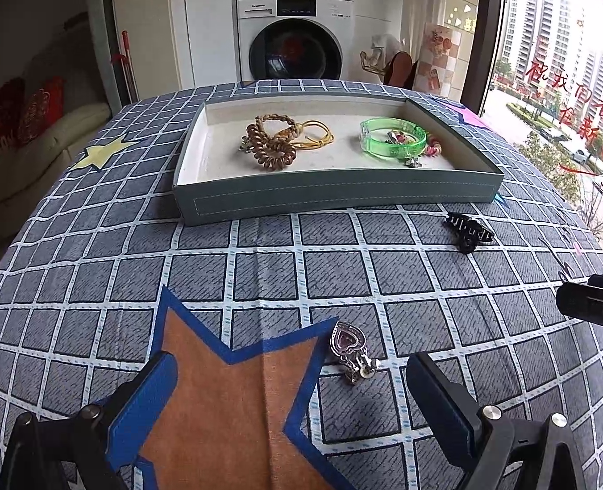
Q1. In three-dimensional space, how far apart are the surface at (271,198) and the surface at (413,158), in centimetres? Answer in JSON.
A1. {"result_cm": 16}

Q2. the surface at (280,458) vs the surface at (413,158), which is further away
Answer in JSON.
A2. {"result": "surface at (413,158)"}

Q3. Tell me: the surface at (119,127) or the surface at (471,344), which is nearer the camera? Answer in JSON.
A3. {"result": "surface at (471,344)"}

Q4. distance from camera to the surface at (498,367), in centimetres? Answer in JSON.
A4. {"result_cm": 12}

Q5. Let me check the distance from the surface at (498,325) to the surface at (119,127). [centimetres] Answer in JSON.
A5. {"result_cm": 56}

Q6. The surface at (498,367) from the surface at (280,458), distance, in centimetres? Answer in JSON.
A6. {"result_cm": 13}

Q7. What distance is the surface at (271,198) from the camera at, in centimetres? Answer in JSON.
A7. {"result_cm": 19}

